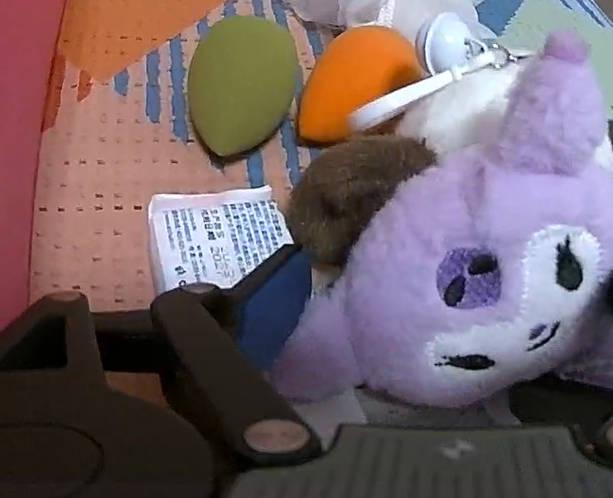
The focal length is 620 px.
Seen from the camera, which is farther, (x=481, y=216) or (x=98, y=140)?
(x=98, y=140)

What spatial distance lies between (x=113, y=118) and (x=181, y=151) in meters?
0.031

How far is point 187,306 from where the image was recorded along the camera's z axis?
108 millimetres

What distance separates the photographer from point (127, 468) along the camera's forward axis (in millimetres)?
63

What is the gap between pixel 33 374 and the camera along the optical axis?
8.0 cm

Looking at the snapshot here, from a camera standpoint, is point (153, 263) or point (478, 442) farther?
point (153, 263)

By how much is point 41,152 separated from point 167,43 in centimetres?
7.8

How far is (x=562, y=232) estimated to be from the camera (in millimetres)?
122

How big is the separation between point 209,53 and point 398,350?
126mm

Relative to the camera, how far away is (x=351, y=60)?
0.211m

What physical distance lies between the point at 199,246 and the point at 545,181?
9.5 centimetres

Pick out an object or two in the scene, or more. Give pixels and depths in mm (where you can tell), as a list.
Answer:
- white plush (464,108)
- purple plush (489,265)
- orange sponge (356,87)
- patchwork bench (132,66): 240 mm
- green sponge (240,87): 205 mm

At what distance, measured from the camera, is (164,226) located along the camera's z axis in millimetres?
176

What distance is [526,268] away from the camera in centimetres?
12.2

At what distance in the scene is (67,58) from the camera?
9.30 inches

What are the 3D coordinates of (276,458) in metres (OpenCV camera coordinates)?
(-0.004, 0.023, 0.065)

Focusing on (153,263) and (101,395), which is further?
(153,263)

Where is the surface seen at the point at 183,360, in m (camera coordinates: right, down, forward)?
(-0.018, 0.017, 0.089)
